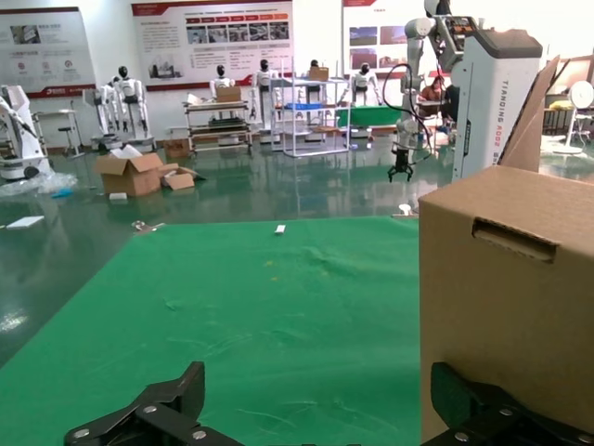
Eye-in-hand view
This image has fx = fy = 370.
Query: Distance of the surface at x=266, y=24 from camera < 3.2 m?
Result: No
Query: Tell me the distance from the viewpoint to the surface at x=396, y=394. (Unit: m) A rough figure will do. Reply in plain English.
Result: Depth: 0.4 m.
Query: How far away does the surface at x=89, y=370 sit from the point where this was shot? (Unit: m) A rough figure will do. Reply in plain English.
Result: Looks like 0.5 m.
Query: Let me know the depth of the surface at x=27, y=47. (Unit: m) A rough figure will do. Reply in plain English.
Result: Around 5.4 m.
